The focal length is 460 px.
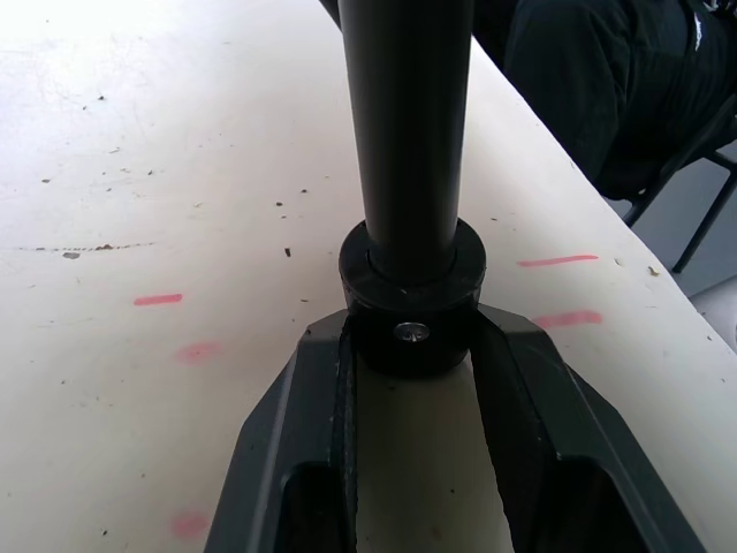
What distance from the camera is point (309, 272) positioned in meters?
0.12

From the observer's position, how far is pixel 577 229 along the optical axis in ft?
0.45

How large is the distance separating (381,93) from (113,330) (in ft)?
0.29

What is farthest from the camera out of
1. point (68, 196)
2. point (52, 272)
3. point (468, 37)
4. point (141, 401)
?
point (68, 196)

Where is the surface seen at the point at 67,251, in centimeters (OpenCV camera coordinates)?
(-8.7, -0.7, 12.8)

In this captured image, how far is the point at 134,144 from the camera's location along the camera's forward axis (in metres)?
0.17

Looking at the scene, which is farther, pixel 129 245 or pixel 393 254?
pixel 129 245

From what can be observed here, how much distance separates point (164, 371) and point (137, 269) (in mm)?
36

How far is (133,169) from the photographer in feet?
0.51

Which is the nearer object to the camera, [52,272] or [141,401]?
[141,401]

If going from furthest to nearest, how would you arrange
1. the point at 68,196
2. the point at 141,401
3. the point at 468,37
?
the point at 68,196
the point at 141,401
the point at 468,37

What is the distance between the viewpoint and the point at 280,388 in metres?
0.07

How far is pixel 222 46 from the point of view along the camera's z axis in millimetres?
227

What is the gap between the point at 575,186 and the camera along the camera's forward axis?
0.503 ft

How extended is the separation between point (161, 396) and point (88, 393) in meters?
0.02

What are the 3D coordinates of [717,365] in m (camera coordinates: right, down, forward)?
(0.082, 0.021, 0.106)

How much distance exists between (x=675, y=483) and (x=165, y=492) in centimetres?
9.8

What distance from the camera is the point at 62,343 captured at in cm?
10.8

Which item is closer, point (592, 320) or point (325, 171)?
point (592, 320)

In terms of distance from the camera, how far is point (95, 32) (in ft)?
0.78

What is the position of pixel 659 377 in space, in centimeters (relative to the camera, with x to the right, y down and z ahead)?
(6.7, 2.3, 10.3)

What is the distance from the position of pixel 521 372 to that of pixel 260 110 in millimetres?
157

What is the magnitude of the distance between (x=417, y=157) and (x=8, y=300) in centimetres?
11.6
